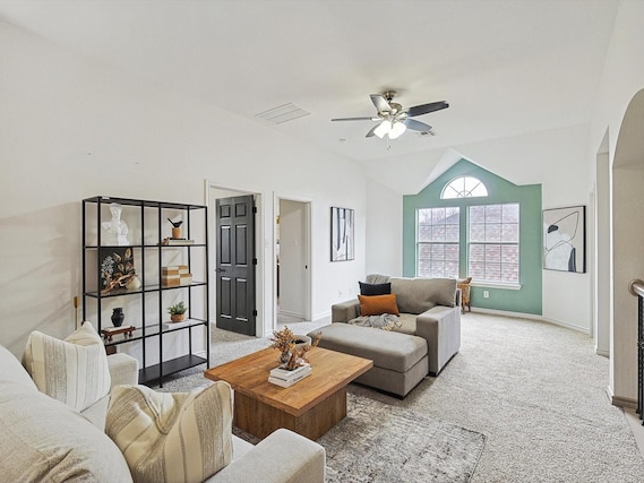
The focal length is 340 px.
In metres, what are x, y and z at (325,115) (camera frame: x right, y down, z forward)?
(0.05, -1.57, 4.27)

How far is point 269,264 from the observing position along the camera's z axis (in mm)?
4811

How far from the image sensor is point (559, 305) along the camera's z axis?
16.9 feet

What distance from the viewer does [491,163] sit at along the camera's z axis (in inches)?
218

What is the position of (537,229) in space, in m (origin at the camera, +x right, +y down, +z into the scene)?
(3.57, -0.20, 5.58)

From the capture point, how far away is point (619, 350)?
258 centimetres

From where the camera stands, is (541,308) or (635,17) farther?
(541,308)

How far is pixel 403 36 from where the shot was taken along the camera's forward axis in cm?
260

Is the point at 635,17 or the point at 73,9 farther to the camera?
the point at 73,9

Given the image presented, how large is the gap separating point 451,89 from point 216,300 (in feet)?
14.1

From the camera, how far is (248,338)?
461 centimetres

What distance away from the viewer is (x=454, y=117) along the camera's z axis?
14.0ft

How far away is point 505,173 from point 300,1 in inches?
184

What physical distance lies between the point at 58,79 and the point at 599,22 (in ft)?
13.7

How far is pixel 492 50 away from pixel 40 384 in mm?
3666

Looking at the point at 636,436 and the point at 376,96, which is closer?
the point at 636,436

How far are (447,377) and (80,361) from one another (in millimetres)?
2918

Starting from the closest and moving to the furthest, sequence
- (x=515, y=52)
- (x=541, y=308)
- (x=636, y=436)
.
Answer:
1. (x=636, y=436)
2. (x=515, y=52)
3. (x=541, y=308)

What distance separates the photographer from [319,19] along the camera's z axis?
2417 mm

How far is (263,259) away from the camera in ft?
15.4

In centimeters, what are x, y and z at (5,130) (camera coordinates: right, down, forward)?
(-234, -82, 257)

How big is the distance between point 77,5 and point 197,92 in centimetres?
135

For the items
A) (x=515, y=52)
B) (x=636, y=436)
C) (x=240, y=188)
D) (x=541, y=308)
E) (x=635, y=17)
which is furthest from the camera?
(x=541, y=308)
